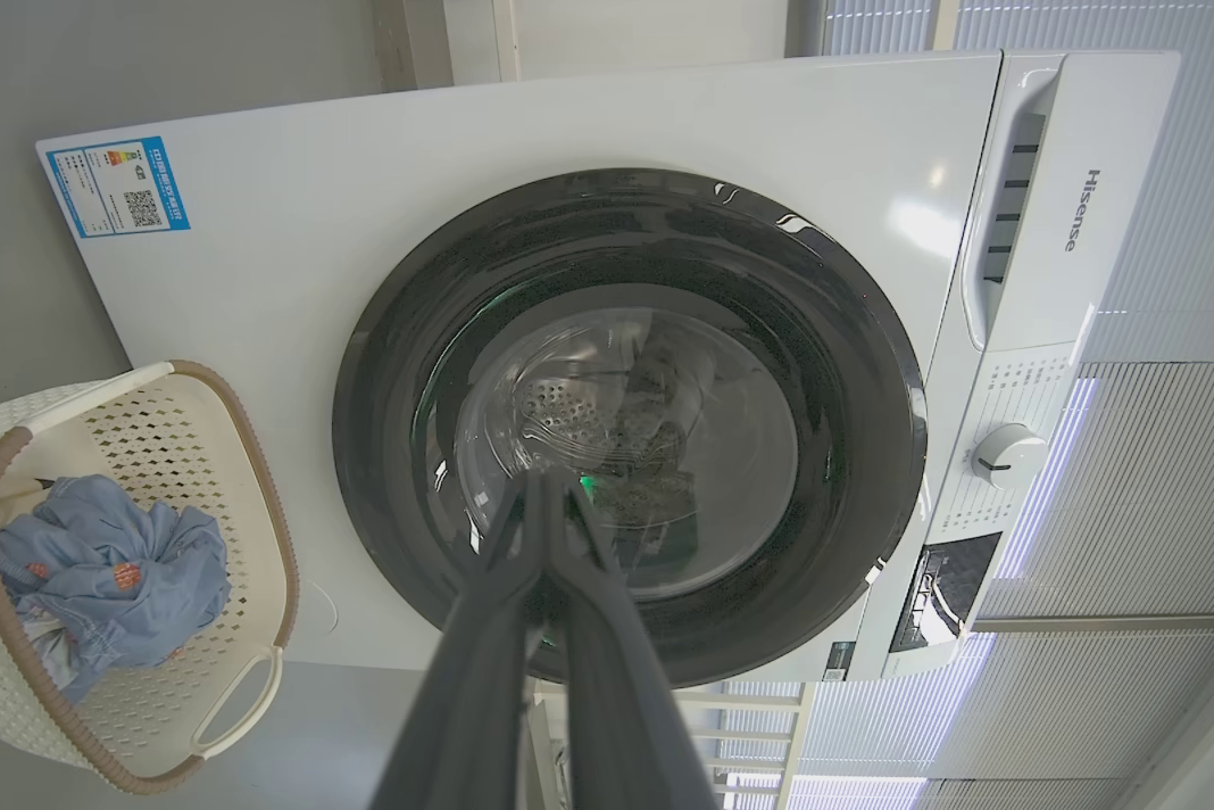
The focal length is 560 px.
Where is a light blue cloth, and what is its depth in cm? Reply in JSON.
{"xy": [88, 532], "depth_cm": 37.3}
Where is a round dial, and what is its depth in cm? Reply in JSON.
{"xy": [1012, 449], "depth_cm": 43.3}
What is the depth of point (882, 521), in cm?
42.4
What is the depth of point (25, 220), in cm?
41.2
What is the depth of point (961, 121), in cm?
33.2
